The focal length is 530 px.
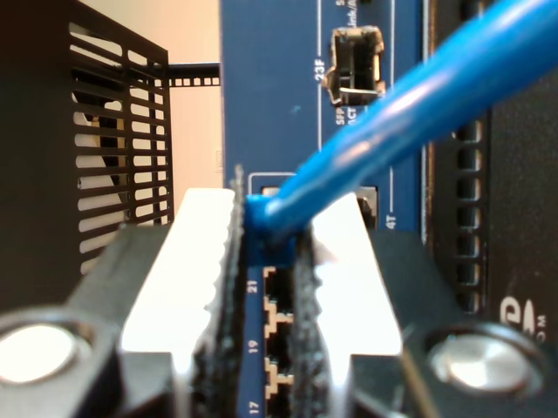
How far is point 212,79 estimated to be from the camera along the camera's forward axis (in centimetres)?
76.1

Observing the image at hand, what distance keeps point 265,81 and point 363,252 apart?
4.8 centimetres

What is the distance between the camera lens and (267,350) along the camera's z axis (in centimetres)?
13.1

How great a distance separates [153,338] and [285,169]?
0.196ft

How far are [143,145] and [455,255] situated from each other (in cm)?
40.9

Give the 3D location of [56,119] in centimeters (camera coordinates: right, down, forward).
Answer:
(-14.0, -5.3, 32.7)

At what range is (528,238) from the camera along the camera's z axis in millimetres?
105

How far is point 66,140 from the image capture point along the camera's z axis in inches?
13.35

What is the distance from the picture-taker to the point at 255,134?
0.386ft

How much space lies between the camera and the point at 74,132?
1.138 feet

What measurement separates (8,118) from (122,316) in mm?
258

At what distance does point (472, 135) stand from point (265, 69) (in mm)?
45

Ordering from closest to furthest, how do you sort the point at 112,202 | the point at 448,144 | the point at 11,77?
the point at 448,144
the point at 11,77
the point at 112,202

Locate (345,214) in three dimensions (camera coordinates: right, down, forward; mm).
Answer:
(11, 1, 99)

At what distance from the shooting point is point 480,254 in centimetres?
10.8

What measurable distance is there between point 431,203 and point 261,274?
1.72 inches

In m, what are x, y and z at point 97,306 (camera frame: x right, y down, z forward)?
(-0.025, 0.014, 0.072)

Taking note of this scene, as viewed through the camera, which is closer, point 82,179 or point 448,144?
point 448,144

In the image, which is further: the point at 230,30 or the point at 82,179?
the point at 82,179

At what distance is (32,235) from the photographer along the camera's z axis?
30.9cm

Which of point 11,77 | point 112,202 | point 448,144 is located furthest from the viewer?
point 112,202

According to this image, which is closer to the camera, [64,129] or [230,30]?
[230,30]

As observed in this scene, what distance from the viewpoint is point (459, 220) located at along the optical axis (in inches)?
4.27
